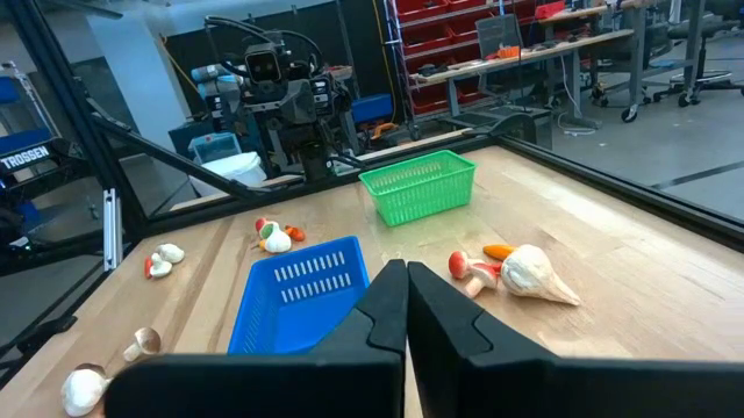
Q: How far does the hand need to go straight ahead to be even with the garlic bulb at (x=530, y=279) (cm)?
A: approximately 18.5 centimeters
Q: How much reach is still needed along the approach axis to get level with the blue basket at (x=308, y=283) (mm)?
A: approximately 254 millimeters
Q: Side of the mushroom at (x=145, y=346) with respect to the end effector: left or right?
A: left
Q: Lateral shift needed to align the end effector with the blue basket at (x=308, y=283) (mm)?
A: 80 millimeters left
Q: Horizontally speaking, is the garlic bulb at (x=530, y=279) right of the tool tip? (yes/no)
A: yes
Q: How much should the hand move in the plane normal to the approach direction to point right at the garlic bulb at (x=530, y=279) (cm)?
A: 12.3 centimeters right, then 11.1 centimeters down
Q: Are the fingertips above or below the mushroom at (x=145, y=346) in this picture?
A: above
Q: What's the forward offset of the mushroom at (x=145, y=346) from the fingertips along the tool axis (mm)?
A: approximately 208 millimeters
